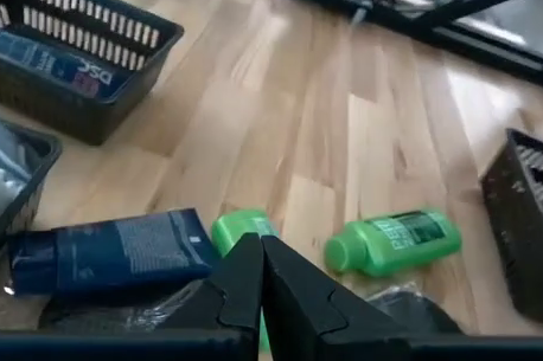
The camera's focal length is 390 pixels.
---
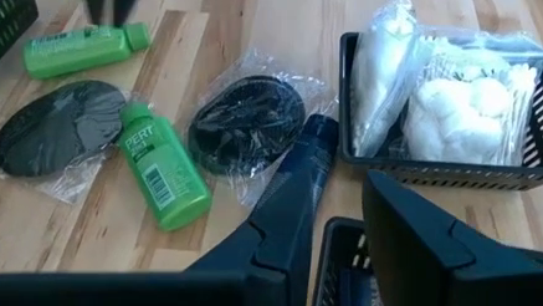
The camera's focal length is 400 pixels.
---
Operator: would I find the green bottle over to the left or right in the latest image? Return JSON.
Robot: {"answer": "left"}
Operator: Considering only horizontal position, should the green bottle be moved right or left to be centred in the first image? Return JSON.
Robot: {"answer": "left"}
